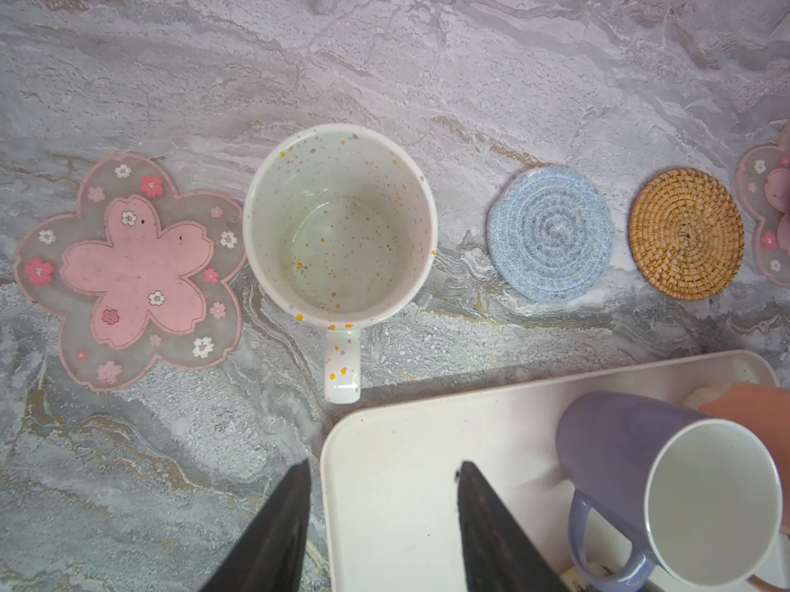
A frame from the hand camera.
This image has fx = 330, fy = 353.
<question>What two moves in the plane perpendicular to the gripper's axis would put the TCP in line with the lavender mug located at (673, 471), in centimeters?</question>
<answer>The gripper should go 21.5 centimeters right and 13.4 centimeters down.</answer>
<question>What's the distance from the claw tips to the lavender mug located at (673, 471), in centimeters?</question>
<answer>Around 27.2 centimeters, I'd say.</answer>
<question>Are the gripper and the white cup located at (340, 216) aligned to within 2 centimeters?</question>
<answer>no</answer>
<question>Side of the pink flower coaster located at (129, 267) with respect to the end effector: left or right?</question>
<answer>Should be left.</answer>
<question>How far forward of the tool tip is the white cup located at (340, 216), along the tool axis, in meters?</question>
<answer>Estimated 0.175 meters.</answer>
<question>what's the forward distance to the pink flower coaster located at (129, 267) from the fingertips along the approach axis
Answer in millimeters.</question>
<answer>158 millimeters ahead.</answer>
